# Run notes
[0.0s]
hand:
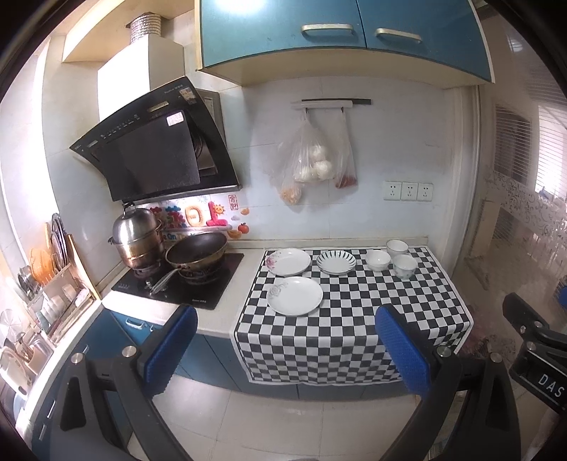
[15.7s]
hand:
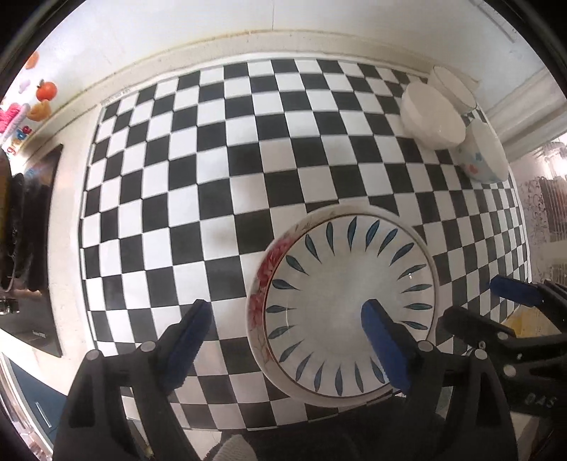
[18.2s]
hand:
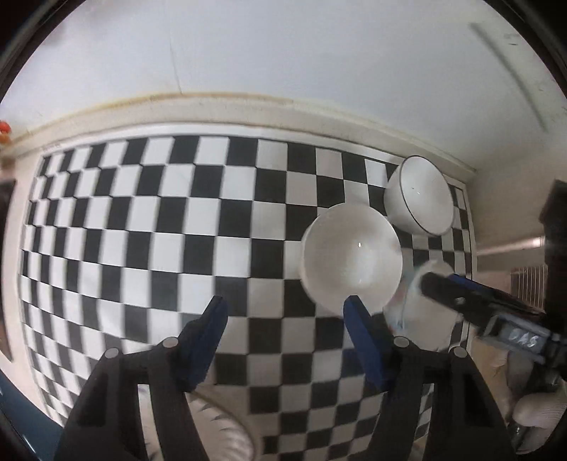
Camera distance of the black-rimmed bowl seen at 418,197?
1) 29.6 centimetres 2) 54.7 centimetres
1
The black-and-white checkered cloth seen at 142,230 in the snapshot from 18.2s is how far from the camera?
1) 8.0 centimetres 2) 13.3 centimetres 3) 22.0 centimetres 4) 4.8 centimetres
3
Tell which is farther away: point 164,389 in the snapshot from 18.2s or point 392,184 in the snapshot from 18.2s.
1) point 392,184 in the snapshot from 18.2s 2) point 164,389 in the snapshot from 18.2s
1
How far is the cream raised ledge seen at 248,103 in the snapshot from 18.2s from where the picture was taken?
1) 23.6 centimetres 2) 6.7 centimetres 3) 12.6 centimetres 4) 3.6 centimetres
1
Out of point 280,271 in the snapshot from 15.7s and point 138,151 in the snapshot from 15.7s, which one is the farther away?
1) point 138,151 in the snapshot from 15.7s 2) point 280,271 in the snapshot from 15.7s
1
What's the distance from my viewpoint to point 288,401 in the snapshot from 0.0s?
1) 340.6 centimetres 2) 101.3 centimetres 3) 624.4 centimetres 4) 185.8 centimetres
2
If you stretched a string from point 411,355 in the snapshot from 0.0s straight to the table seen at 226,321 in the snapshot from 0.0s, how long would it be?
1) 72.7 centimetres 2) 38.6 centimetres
1
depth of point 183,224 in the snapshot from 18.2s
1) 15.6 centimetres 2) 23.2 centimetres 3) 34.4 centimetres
2
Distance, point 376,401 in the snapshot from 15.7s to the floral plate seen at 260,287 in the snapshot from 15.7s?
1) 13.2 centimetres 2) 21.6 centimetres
2
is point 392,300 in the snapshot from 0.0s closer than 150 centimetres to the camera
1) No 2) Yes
2
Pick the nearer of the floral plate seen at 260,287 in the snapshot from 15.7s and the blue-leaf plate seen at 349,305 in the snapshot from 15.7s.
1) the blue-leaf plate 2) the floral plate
2
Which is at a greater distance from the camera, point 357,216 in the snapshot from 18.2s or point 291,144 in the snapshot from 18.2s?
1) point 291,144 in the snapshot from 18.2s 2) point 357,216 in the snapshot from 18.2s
1
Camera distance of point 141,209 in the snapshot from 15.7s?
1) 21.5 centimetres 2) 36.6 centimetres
1
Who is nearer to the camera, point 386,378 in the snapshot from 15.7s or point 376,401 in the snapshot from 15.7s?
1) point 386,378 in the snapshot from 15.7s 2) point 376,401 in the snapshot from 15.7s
1
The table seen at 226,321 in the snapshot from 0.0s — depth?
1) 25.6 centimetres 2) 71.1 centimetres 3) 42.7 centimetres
2
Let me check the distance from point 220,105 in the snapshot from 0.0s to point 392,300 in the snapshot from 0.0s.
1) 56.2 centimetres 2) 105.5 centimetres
2
